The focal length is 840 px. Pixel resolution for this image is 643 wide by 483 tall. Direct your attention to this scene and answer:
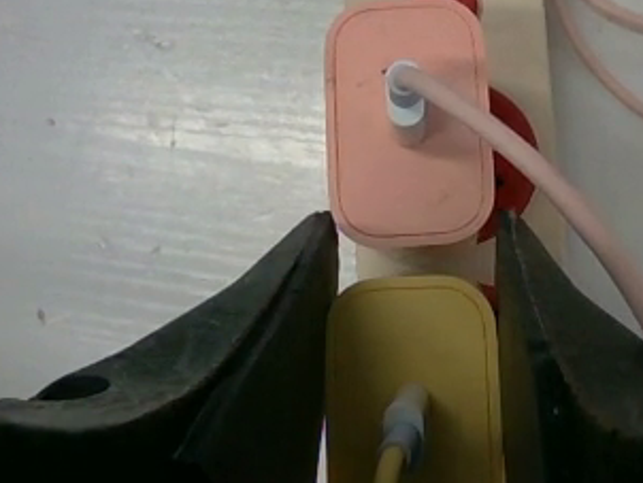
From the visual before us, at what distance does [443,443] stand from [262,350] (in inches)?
1.77

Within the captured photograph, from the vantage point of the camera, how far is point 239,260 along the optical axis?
214mm

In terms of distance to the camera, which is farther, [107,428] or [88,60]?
[88,60]

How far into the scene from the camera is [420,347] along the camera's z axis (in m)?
0.13

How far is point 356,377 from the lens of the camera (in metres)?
0.13

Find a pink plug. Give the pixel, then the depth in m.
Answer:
(409, 150), 0.133 m

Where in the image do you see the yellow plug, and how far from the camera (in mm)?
(414, 409), 128 mm

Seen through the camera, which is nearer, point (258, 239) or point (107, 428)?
point (107, 428)

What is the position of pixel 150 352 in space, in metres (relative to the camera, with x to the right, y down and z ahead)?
(-0.018, 0.011, 0.093)

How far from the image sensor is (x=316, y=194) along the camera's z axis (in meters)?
0.21

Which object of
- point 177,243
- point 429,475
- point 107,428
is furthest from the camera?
point 177,243

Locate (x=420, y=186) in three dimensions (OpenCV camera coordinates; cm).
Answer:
(1.6, -0.9, 13.3)

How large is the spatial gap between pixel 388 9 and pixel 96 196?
11.3 cm

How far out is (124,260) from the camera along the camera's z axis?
0.720 feet

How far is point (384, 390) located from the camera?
133mm

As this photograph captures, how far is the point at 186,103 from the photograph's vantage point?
21.8 cm

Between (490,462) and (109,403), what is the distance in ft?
0.23

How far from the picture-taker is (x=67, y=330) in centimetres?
22.1
